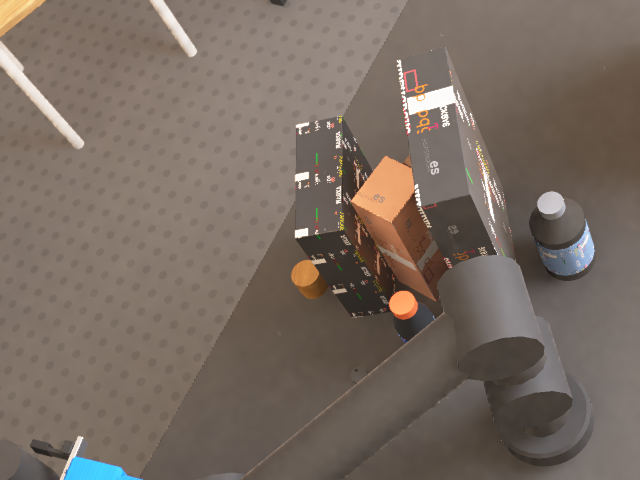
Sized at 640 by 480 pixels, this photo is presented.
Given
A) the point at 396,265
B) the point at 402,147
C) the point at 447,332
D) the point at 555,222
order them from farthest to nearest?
the point at 402,147 → the point at 396,265 → the point at 555,222 → the point at 447,332

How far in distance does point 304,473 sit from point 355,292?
362 mm

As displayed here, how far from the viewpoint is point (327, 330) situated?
5.133ft

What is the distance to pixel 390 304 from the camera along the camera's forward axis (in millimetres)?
1389

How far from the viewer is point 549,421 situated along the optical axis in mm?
1293

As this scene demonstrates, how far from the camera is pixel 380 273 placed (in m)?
1.502

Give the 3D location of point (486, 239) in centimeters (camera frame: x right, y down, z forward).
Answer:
(17.9, -0.1, 130.9)

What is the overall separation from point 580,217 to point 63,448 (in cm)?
63.8

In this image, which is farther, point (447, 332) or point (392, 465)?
point (392, 465)

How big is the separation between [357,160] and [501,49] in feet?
1.101

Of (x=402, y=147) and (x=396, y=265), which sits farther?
(x=402, y=147)

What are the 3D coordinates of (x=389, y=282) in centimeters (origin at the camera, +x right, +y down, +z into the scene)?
(8.8, 5.4, 153.8)

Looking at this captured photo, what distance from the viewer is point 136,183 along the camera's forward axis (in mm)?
3024

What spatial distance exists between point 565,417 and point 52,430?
5.443ft

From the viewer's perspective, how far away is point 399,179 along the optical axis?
139.3cm

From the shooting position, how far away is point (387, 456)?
4.759 feet

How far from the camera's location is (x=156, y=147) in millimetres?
3061

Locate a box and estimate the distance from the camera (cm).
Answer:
(400,227), 138.8 cm
